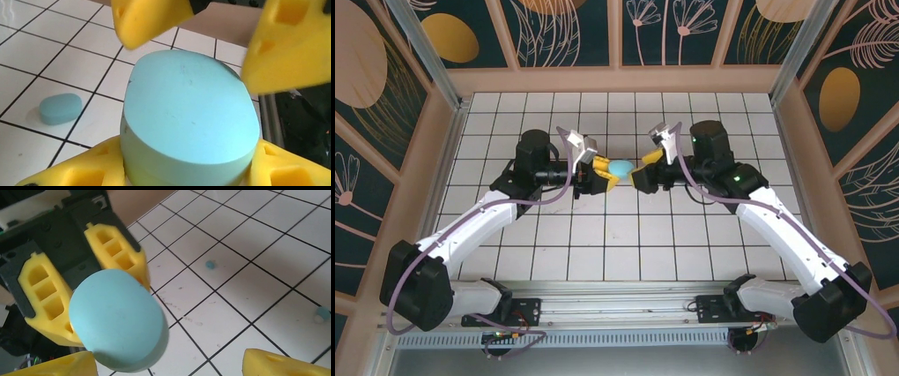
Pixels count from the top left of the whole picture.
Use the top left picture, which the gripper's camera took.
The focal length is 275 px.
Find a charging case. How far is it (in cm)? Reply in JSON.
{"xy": [190, 116], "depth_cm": 7.5}
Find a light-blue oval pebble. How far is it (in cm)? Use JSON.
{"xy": [60, 108], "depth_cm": 39.7}
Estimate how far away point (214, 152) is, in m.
0.07
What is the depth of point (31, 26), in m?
0.56
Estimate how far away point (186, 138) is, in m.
0.07
